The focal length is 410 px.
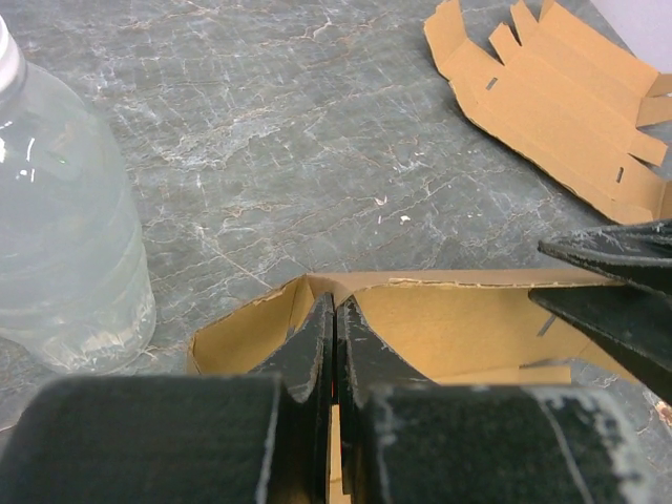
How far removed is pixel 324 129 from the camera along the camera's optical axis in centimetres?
36.0

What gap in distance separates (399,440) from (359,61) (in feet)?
1.436

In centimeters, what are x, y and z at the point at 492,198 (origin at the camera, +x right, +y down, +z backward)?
(13.9, -5.0, -38.1)

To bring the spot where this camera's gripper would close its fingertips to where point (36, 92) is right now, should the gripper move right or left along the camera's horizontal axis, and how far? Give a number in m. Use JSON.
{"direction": "left", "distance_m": 0.074}

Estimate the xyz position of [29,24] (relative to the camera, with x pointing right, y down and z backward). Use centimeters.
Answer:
(-24.7, -18.0, -32.3)

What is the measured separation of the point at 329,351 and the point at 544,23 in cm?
63.8

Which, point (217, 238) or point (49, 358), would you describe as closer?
point (49, 358)

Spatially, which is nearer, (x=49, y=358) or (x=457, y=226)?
(x=49, y=358)

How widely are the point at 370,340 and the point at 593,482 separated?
2.89 inches

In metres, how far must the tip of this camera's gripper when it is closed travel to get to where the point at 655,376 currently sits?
0.132

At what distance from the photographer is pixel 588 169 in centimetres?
44.1

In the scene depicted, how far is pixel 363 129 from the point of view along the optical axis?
0.374 metres

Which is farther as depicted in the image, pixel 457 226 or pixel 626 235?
pixel 457 226

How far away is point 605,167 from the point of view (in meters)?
0.451

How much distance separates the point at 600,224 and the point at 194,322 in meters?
0.388

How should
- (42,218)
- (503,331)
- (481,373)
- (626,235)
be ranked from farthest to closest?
(481,373)
(503,331)
(626,235)
(42,218)

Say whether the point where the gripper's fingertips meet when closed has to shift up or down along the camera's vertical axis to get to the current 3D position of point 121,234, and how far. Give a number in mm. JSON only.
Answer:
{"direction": "up", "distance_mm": 26}

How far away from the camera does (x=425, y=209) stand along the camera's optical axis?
0.352 metres

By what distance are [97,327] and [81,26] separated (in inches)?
11.61

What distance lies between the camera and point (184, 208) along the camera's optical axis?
0.950ft

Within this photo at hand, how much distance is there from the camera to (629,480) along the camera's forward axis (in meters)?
0.029

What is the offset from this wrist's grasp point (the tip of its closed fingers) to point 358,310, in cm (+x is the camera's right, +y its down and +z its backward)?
(0.7, -0.2, 2.1)

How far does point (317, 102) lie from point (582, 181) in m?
0.284

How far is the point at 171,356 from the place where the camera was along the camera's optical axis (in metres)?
0.244

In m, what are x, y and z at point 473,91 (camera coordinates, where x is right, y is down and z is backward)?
(0.141, -0.174, -0.443)

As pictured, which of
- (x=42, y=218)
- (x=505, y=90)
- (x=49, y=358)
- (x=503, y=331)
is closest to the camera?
(x=42, y=218)

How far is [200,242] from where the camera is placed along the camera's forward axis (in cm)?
28.1
